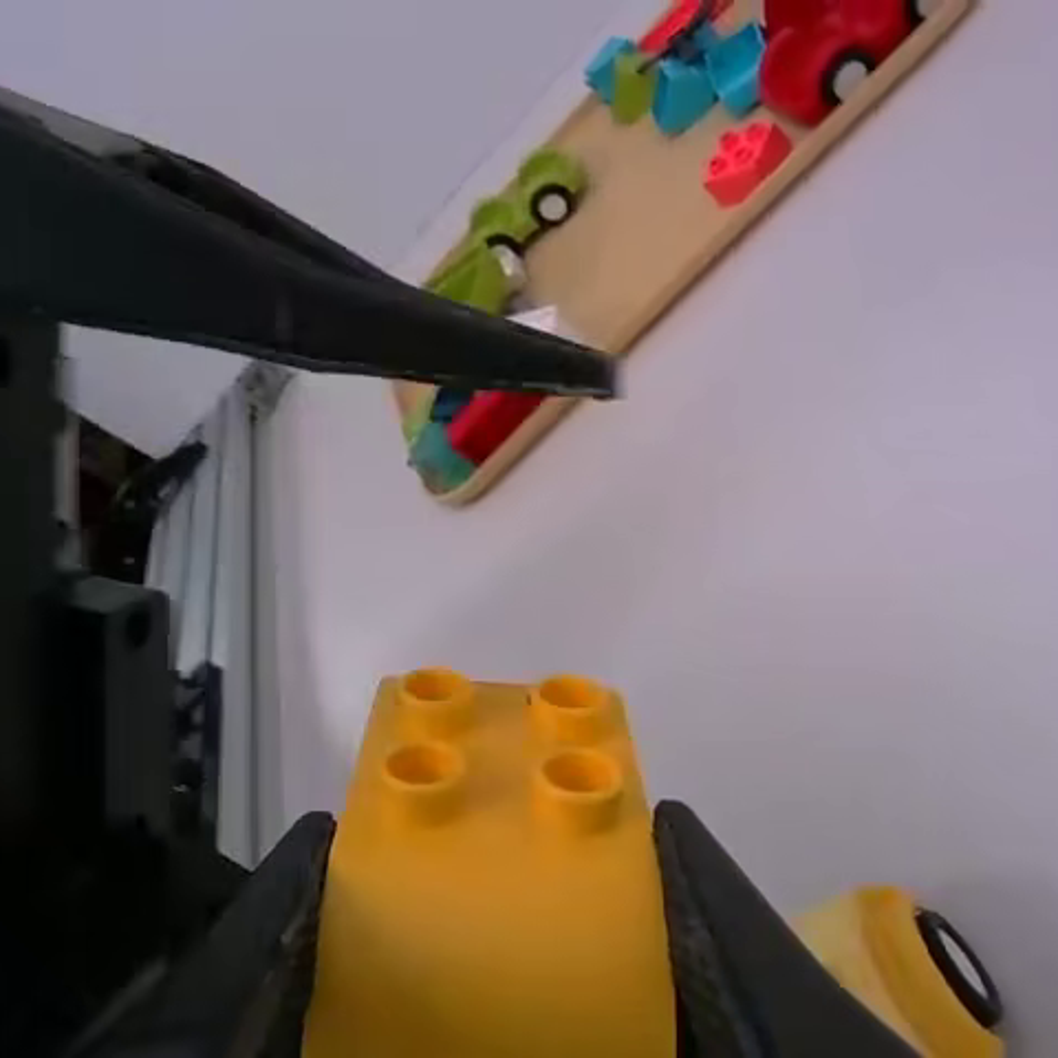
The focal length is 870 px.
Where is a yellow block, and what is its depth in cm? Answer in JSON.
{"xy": [494, 926], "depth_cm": 7.4}
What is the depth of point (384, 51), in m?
0.69
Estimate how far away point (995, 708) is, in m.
0.24
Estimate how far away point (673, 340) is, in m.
0.43
